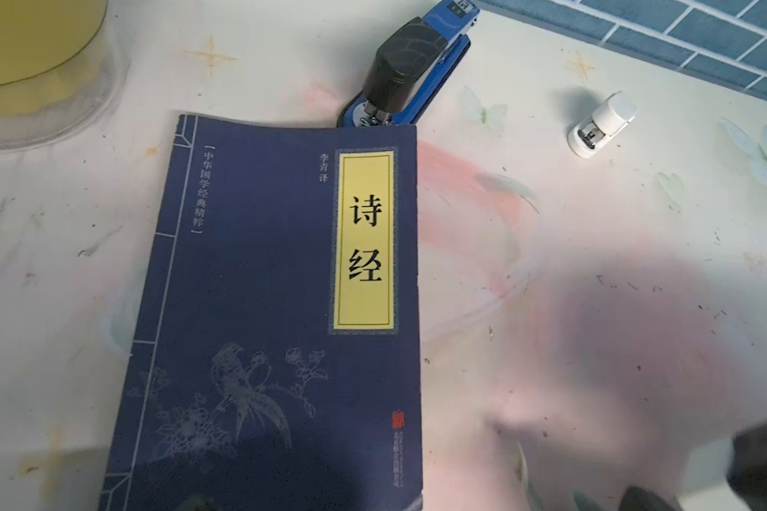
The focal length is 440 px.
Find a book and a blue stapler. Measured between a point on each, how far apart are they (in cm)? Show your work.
Book: at (271, 406), depth ~ 19.7 cm
Blue stapler: at (418, 56), depth ~ 24.8 cm
Gap in the image plane ~ 18.1 cm
Depth gap = 24.8 - 19.7 = 5.1 cm
Total distance = sqrt(gap in the image plane**2 + depth gap**2) = sqrt(18.1**2 + 5.1**2) = 18.8 cm
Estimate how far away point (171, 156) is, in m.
0.223
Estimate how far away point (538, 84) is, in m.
0.373
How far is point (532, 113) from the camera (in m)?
0.356
